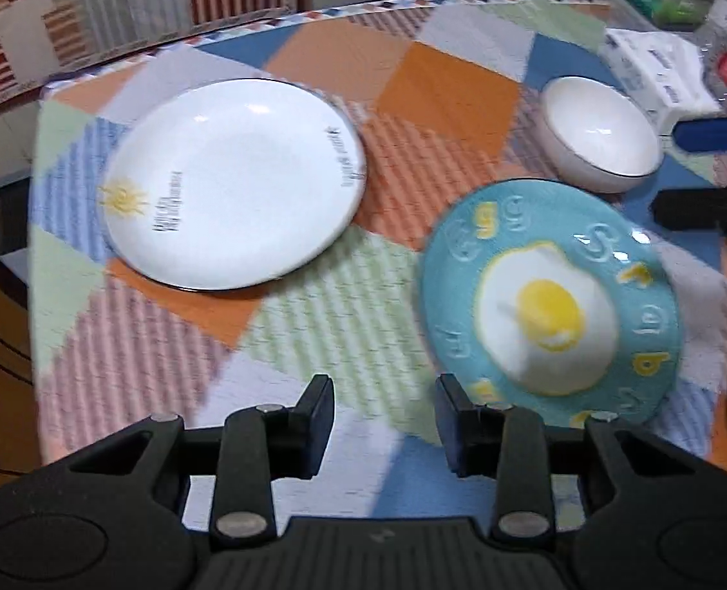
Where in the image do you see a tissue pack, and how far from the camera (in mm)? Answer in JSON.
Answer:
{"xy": [660, 67], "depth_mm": 404}

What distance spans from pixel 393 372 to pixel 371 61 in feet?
1.01

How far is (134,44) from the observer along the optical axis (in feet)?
3.34

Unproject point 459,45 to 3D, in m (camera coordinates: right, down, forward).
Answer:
(0.101, -0.267, 0.458)

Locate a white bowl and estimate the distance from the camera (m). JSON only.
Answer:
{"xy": [601, 133], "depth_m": 0.386}

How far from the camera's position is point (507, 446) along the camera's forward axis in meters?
0.09

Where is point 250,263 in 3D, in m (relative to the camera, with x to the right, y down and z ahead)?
(-0.076, -0.021, 0.320)

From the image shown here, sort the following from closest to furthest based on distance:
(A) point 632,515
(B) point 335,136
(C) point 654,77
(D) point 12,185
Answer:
(A) point 632,515 < (B) point 335,136 < (C) point 654,77 < (D) point 12,185

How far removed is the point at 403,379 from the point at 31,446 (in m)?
0.48

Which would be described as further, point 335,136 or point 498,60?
point 498,60

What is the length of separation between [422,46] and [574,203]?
9.80 inches

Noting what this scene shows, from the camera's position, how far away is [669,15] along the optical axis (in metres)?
0.43

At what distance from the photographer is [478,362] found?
0.29 meters

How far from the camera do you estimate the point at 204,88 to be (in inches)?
14.16

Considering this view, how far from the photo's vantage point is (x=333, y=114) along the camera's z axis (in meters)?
0.36

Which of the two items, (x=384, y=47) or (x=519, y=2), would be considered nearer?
(x=384, y=47)

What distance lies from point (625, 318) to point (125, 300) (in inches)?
14.06

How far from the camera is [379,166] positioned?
0.38 meters

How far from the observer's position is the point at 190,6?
99.5 cm
